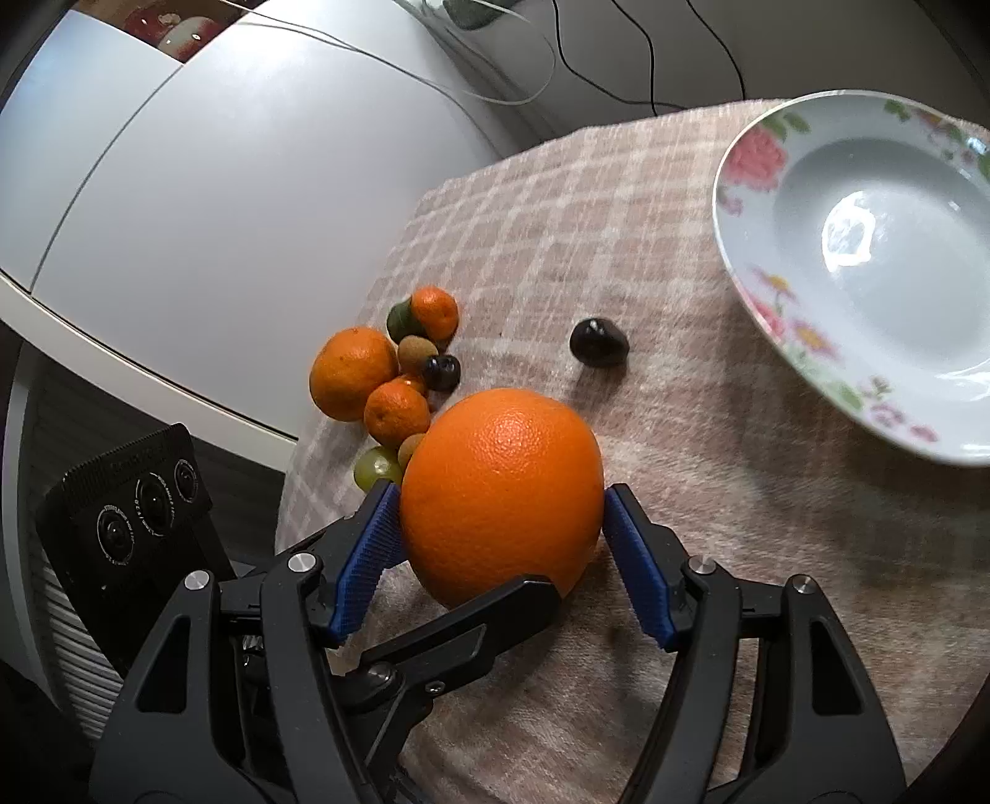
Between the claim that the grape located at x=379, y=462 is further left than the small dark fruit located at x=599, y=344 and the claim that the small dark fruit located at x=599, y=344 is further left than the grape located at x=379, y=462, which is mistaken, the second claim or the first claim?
the second claim

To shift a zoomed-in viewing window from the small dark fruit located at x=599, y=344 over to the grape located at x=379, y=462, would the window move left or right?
left

